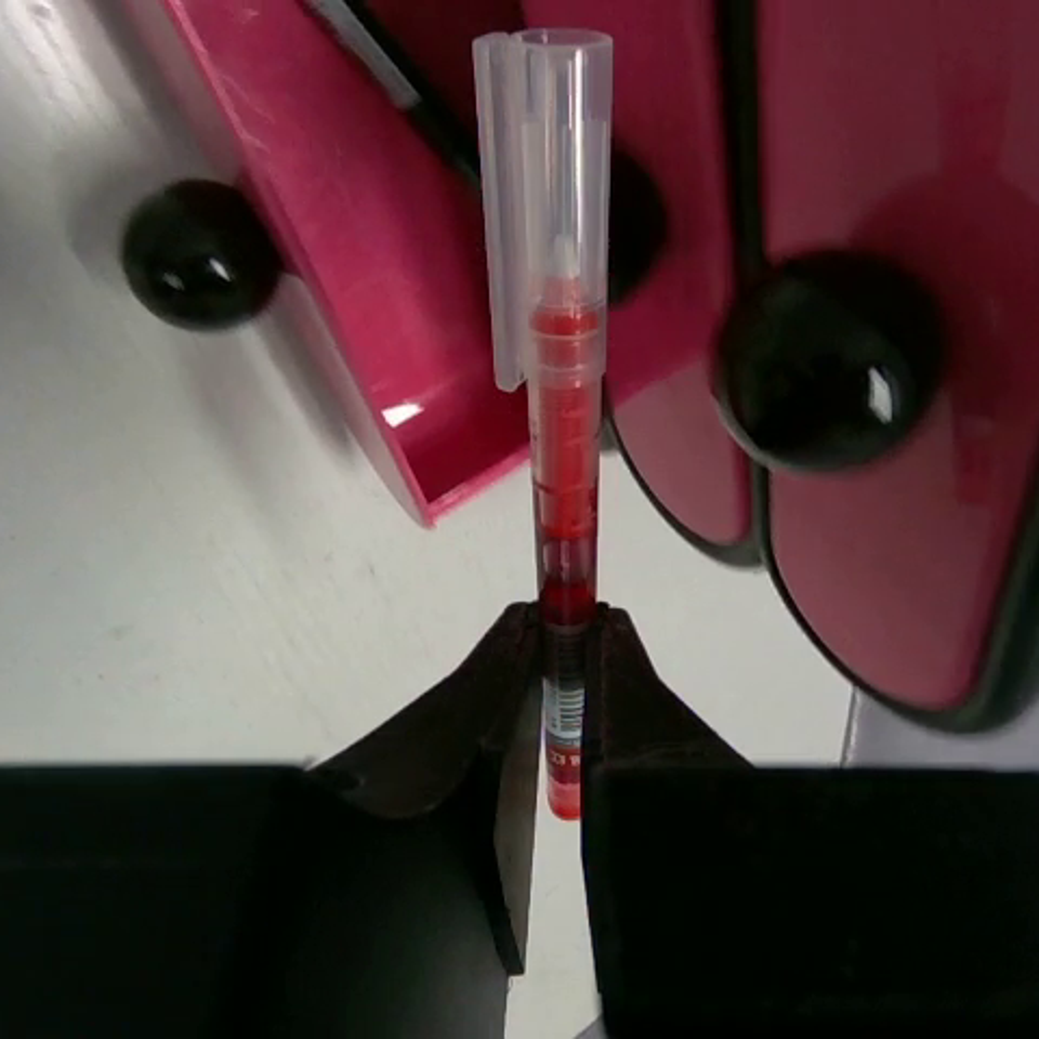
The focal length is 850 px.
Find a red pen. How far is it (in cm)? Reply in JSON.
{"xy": [540, 76], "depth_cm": 9.5}
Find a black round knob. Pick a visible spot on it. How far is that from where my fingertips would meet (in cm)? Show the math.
Where the fingertips would meet: at (567, 623), depth ≈ 14.9 cm
Black round knob: at (827, 362), depth ≈ 10.8 cm
Forward = object depth - fingertip depth = 10.8 - 14.9 = -4.1 cm
Right of the fingertips ≈ 3.4 cm
Down from the fingertips ≈ -3.8 cm
Distance = √(forward² + right² + down²) = √((-4.1)² + 3.4² + (-3.8)²) = 6.5 cm
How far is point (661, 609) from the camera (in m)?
0.419
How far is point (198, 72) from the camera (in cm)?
14.6
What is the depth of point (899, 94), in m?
0.096
